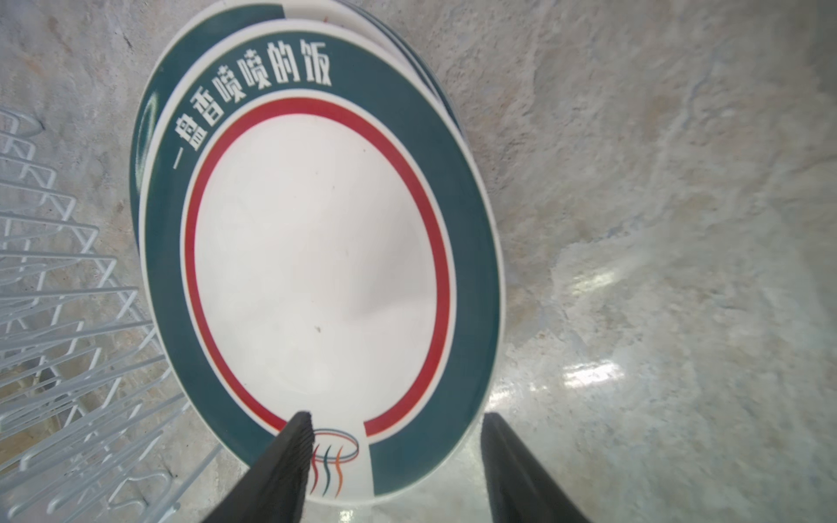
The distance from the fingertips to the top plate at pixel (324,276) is 2.7 inches.
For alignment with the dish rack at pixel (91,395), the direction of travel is left.
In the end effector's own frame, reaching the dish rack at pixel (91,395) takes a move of 11.9 inches left, 6.2 inches down and 5.8 inches forward.
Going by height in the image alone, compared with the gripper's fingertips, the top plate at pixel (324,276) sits higher.
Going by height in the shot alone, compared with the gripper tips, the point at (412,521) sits lower.
